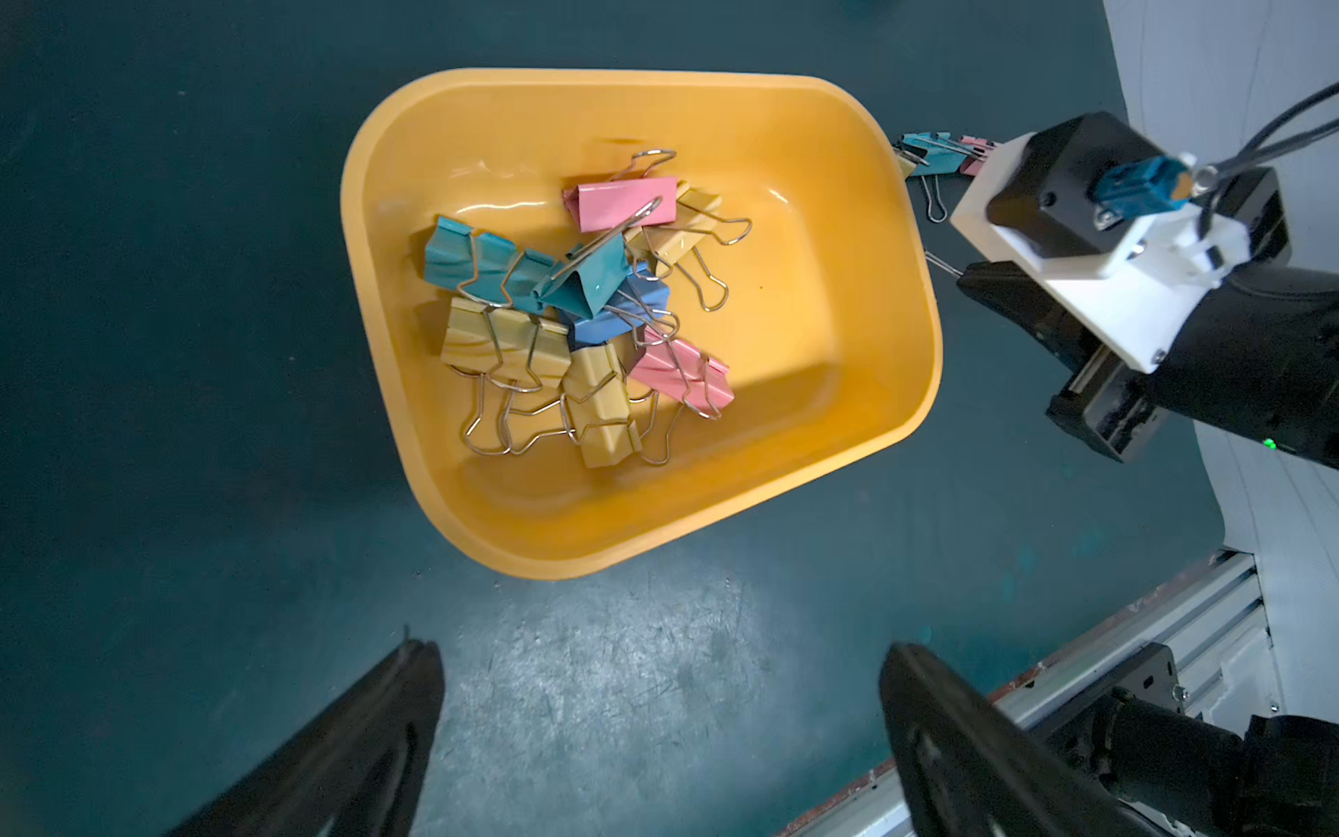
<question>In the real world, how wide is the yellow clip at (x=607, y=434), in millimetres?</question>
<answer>28 millimetres.</answer>
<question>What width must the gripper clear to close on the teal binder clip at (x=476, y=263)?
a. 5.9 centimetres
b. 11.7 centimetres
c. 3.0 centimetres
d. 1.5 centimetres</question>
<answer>c. 3.0 centimetres</answer>
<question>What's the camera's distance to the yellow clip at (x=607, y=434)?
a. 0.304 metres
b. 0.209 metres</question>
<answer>b. 0.209 metres</answer>
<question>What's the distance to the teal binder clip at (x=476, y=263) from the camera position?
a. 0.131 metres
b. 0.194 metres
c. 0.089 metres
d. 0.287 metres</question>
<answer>b. 0.194 metres</answer>
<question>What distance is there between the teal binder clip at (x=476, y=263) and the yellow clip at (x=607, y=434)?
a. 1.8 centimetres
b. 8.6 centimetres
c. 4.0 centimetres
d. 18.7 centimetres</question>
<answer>b. 8.6 centimetres</answer>
